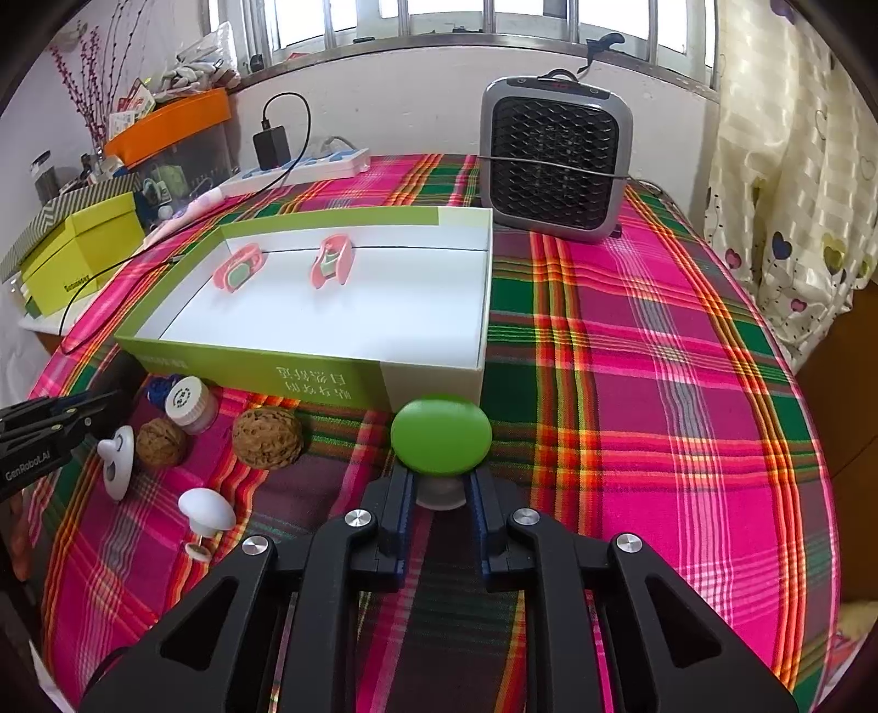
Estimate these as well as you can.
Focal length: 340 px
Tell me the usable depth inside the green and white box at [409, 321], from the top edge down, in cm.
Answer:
3.4
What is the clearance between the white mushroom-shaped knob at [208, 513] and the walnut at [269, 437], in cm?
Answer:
1.8
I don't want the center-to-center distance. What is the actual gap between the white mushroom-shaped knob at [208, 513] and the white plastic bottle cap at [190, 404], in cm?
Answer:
4.5
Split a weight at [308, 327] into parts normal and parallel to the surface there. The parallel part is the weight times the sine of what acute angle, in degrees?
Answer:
1
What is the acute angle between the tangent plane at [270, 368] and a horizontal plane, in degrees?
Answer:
90
